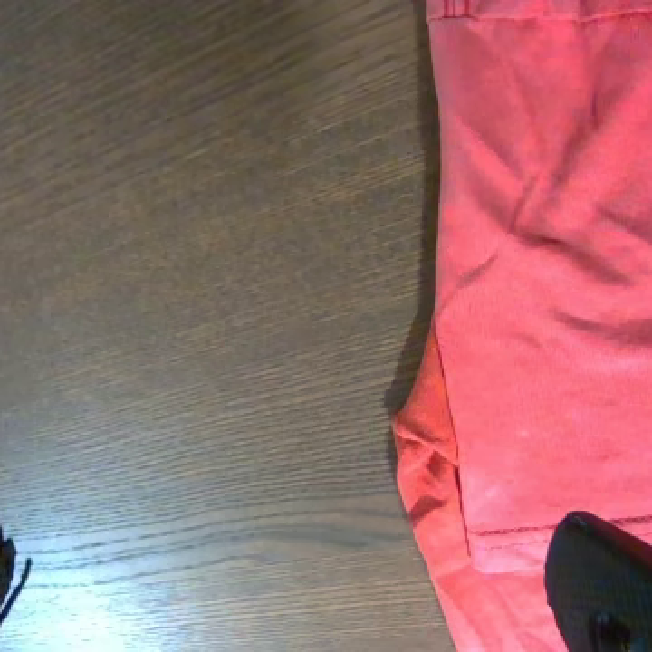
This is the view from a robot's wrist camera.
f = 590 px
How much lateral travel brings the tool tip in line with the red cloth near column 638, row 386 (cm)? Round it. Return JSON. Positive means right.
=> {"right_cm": 12}
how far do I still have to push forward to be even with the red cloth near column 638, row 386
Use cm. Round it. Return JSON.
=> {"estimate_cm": 9}
